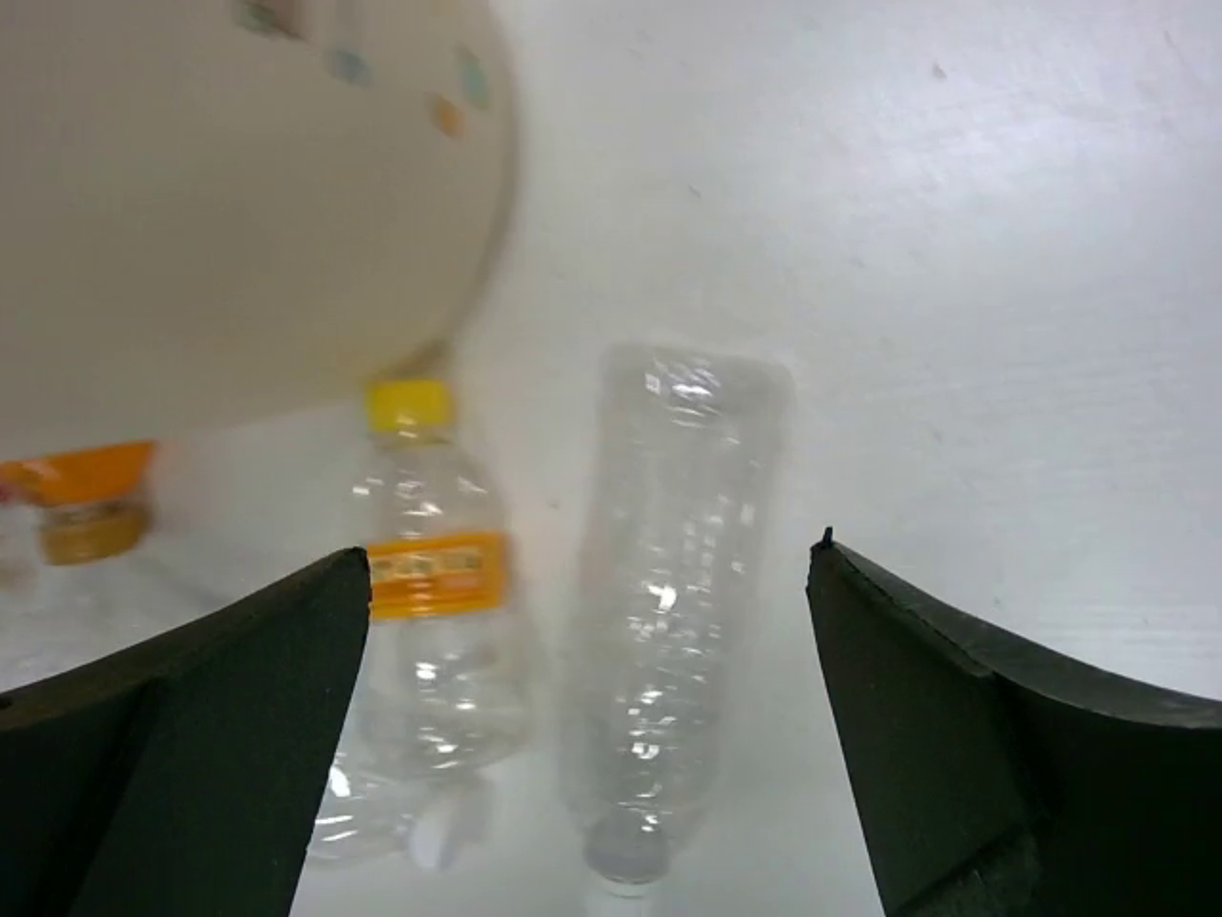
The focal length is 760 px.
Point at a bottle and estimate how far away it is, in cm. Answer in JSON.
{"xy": [690, 440], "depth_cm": 28.4}
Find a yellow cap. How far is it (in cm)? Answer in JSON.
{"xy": [405, 402], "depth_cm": 28.8}
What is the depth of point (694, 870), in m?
0.306
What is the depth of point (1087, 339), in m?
0.242
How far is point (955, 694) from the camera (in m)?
0.084
